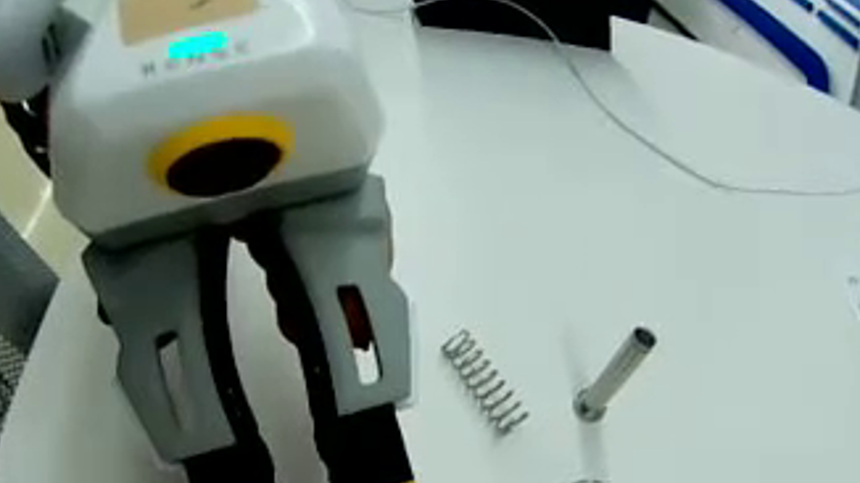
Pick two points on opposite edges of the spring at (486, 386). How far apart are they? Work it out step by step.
True size ≈ 5.0 cm
Opposite edges: (451, 337), (514, 425)
Size in the image = √((514 - 451)² + (425 - 337)²) = 108 px
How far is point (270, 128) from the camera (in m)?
0.10
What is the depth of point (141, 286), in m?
0.14
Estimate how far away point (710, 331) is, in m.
0.28
